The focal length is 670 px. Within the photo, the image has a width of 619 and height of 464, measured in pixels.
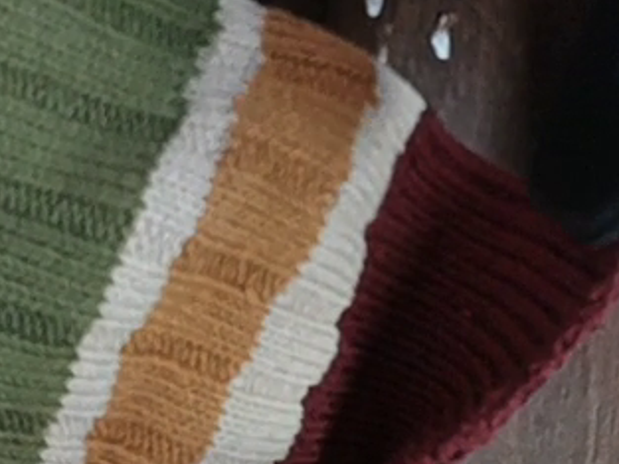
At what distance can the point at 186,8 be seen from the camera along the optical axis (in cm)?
7.5

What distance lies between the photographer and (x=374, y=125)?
0.086 metres

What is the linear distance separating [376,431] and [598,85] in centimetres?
5.5

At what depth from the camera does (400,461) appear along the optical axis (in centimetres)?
8.7

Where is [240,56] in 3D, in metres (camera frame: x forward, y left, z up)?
(0.078, 0.009, 0.021)

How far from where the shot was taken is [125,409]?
0.076m

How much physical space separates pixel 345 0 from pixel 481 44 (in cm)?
2.6

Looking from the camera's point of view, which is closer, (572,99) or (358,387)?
(572,99)

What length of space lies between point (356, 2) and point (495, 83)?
0.028 meters

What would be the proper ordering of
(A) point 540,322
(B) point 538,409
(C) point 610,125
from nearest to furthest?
(C) point 610,125 < (A) point 540,322 < (B) point 538,409

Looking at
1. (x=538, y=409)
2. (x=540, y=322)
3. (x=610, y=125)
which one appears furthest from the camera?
(x=538, y=409)

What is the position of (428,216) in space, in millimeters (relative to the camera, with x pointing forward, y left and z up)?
(92, -17, 2)

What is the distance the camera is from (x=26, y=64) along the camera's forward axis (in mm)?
66

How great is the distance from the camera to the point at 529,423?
118 mm

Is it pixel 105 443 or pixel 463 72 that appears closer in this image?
pixel 105 443

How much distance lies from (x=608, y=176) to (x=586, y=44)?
1.8cm

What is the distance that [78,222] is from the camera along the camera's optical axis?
2.81 inches

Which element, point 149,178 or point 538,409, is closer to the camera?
point 149,178

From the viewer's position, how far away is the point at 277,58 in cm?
8.0

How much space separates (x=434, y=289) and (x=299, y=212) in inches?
0.92

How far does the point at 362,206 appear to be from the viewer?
0.088 metres

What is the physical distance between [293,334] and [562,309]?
35mm

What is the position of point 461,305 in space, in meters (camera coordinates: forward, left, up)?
(0.089, -0.021, -0.010)
